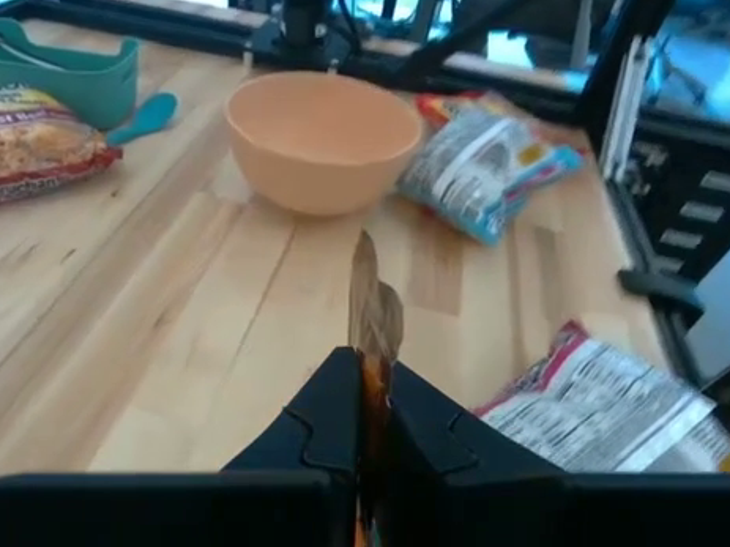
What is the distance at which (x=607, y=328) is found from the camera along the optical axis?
1.237ft

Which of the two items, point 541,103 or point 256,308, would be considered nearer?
point 256,308

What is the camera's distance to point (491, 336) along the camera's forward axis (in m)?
0.350

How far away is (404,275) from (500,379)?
0.336 ft

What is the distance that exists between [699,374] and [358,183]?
0.855 feet

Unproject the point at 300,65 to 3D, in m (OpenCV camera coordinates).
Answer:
(-0.080, -0.252, 0.616)

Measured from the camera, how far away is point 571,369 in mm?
281

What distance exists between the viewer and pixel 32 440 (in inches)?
9.28

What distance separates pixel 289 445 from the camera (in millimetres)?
63

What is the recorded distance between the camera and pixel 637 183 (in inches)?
26.27

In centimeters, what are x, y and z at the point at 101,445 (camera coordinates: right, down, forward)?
(-13.2, 8.6, 24.1)

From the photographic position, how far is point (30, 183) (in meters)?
0.354

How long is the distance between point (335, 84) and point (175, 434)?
0.315 meters

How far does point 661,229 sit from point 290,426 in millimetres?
737

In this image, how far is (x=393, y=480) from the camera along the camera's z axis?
3.03 inches

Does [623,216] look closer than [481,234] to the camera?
No

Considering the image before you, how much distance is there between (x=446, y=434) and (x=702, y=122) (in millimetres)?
729

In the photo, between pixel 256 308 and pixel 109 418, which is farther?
pixel 256 308

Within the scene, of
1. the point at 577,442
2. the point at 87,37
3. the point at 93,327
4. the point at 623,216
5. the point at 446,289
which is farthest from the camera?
the point at 87,37

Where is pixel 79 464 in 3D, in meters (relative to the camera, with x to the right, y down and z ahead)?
(-0.138, 0.093, 0.232)

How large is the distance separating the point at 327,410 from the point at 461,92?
2.026 ft

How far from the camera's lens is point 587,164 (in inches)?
22.46

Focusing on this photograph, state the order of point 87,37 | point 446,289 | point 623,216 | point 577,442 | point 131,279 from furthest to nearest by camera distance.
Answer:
point 87,37
point 623,216
point 446,289
point 131,279
point 577,442
